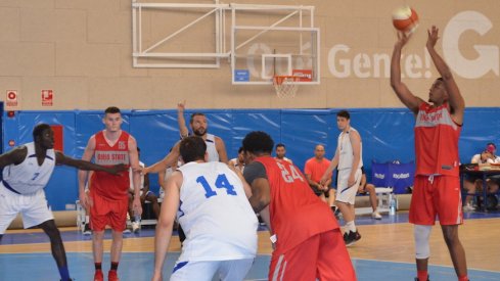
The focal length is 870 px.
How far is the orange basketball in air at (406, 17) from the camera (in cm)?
858.6
